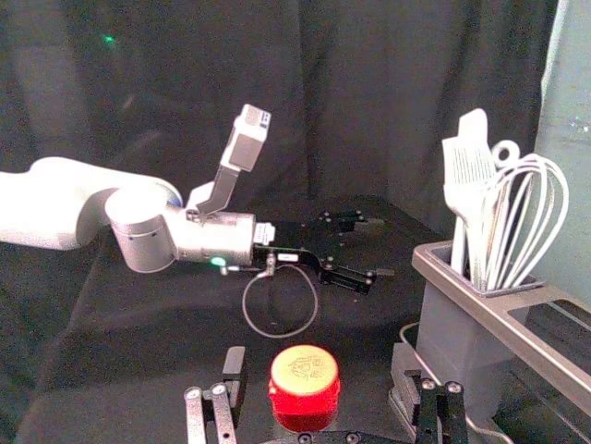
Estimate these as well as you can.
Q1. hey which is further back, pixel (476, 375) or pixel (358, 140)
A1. Pixel (358, 140).

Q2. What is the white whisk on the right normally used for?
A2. Beating or mixing food.

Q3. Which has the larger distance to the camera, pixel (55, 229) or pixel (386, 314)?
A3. Pixel (386, 314).

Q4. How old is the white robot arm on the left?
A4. Can't tell from the photo.

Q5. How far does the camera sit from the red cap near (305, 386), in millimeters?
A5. 147 mm.

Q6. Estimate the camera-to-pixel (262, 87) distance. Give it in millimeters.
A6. 721 mm.

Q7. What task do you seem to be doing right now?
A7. Apparently reaching to grasp the red-topped object.

